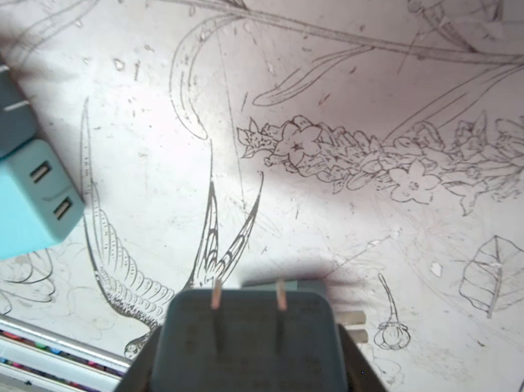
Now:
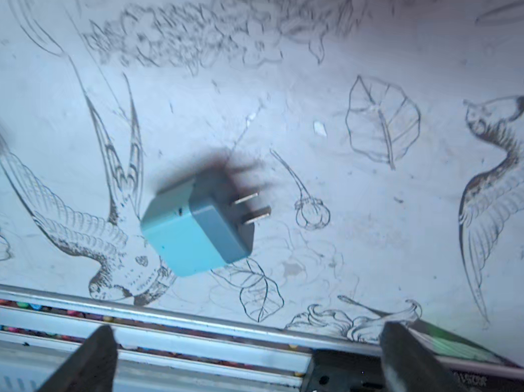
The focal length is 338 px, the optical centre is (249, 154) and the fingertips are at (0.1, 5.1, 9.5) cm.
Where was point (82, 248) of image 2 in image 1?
[137, 311]
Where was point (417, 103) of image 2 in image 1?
out of view
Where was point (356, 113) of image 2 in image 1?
[478, 265]
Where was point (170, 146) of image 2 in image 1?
[278, 246]
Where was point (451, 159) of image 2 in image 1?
out of view
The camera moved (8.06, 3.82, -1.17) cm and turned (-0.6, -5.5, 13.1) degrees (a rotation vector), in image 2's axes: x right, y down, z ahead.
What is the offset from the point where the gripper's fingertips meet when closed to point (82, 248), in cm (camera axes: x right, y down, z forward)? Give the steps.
In image 1: (137, 311)
Lens distortion: small
Without the rotation = (137, 311) rotated by (0.6, 5.5, -13.1) degrees = (209, 321)
Parallax in x = 209 - 82 = 127 px
Pixels from centre = 209 - 249 = -40 px
Depth = (focal length * move right - pixels from centre * move ahead) / parallax = (338 * 8.06 - (-40) * (-1.17)) / 127 = (2724.28 - 46.8) / 127 = 2677.48 / 127 = 21.1 cm
Right of the camera ≈ -10.4 cm
Down from the camera ≈ 5.5 cm
Offset = (right, down, depth) - fingertips = (-10.4, 5.5, 21.1) - (0.1, 5.1, 9.5) = (-10.5, 0.4, 11.6) cm
Between the fingers? no
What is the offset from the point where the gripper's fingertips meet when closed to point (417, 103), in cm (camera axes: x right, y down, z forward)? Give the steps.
In image 1: out of view, so can't triangulate
Depth ≈ 15.7 cm
Right of the camera ≈ 7.8 cm
Down from the camera ≈ -2.2 cm
Offset = (right, down, depth) - fingertips = (7.8, -2.2, 15.7) - (0.1, 5.1, 9.5) = (7.7, -7.3, 6.2) cm
Between the fingers? no
